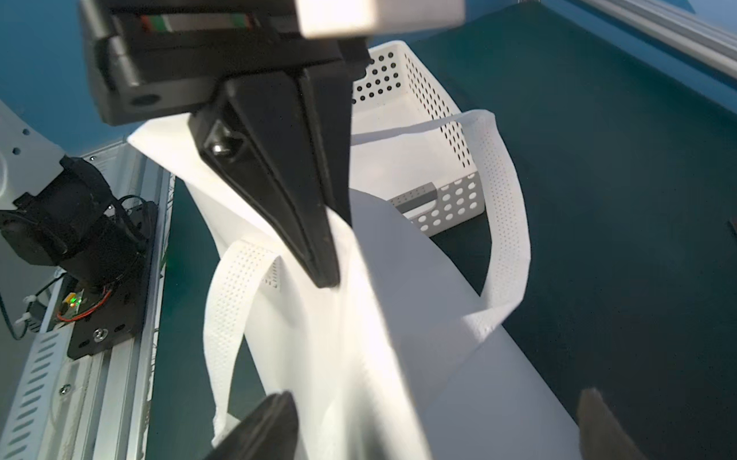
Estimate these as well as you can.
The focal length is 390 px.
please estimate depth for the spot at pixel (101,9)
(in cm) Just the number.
11.6
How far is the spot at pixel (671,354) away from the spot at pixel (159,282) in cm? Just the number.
54.3
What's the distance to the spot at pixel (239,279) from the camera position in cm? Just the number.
19.6
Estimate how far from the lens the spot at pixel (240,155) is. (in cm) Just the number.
15.7
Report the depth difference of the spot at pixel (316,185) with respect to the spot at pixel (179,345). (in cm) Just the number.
-29.6
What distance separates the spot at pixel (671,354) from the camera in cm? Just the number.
29.5
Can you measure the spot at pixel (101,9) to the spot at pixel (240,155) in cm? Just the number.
5.7
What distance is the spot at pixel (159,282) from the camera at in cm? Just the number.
50.9
